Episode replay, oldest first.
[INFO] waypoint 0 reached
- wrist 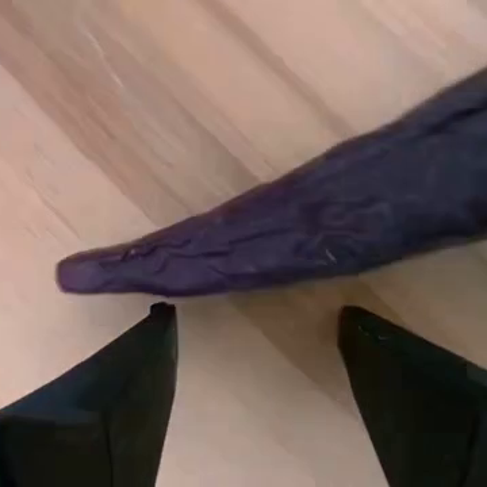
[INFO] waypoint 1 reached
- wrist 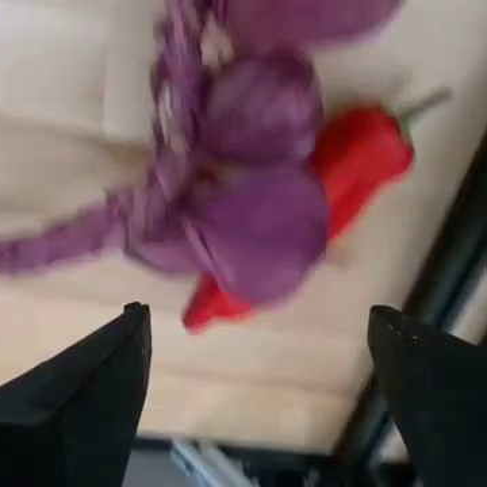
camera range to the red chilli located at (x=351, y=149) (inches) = 7
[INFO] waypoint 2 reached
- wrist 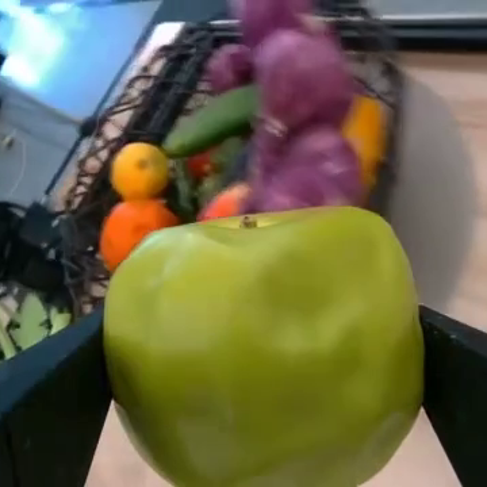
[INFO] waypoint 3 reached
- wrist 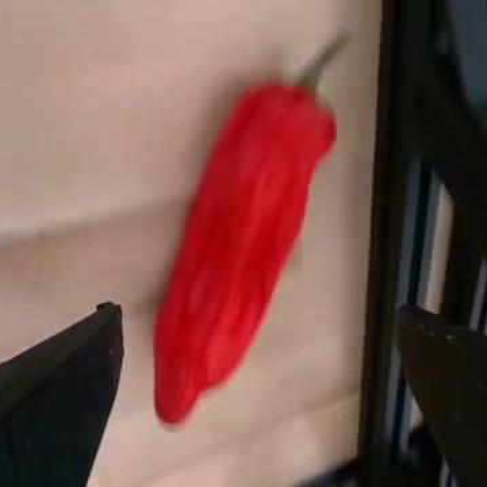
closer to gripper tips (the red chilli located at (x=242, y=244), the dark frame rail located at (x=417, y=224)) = red chilli
